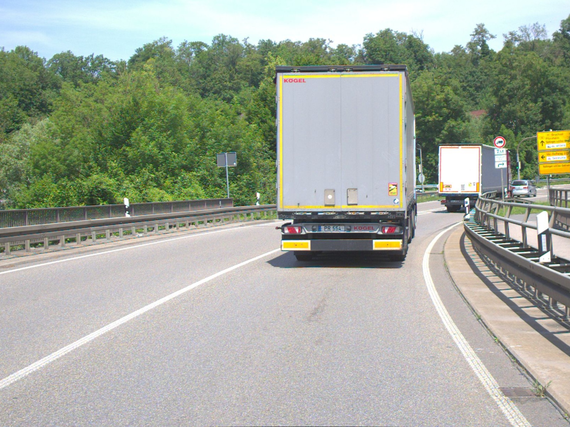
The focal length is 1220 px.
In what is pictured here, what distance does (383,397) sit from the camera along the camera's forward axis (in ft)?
30.4

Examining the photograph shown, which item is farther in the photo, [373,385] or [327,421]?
[373,385]

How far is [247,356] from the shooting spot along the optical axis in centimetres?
1132

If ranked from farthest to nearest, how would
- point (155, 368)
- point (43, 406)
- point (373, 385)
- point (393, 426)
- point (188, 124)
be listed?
point (188, 124) > point (155, 368) > point (373, 385) > point (43, 406) > point (393, 426)

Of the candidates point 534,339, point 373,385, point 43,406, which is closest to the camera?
point 43,406

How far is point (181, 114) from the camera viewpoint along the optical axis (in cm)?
5616

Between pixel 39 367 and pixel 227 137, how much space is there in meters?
49.9

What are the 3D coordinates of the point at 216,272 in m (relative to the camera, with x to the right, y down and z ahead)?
(-1.24, 1.07, 22.22)

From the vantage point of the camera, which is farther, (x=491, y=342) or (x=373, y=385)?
(x=491, y=342)

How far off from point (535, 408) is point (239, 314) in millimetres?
6909

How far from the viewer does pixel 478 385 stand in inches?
381

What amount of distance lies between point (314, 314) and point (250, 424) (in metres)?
7.10

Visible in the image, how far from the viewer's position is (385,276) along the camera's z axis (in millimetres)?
21617

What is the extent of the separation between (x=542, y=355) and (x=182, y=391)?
345 centimetres

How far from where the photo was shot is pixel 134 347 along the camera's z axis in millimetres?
12064

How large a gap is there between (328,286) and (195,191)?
118 ft

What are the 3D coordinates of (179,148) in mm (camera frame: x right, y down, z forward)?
(-4811, -2949, 55762)

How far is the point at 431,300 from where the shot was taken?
1696 cm

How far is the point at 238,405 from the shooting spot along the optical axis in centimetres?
878

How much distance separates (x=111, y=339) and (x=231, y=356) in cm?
175

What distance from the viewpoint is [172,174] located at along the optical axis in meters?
54.8

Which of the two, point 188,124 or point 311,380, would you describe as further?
point 188,124

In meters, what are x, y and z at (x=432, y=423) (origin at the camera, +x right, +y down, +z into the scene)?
(0.98, 1.39, 8.12)
